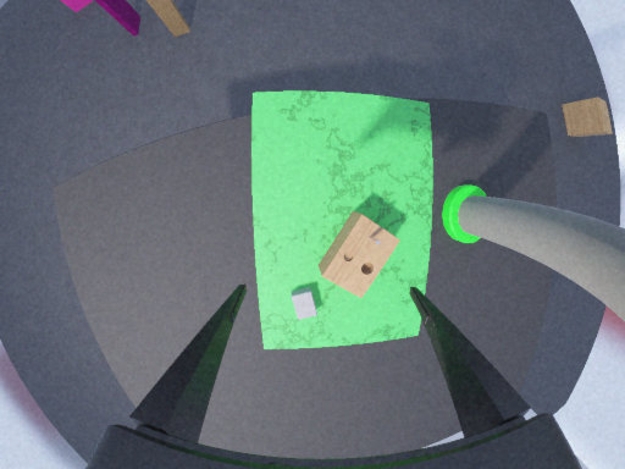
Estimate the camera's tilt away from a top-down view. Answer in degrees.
11°
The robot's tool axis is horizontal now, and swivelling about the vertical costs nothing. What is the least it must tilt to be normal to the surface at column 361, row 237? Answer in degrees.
90°
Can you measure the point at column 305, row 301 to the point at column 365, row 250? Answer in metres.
0.107 meters
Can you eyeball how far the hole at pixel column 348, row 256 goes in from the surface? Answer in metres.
0.005 meters
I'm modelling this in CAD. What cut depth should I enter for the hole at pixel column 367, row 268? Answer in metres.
0.012 meters
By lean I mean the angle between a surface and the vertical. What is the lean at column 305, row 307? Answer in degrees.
90°
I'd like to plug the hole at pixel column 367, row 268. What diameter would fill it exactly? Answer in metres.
0.016 meters
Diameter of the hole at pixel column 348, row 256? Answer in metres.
0.012 meters
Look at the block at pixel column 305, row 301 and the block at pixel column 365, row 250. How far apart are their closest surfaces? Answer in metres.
0.032 meters
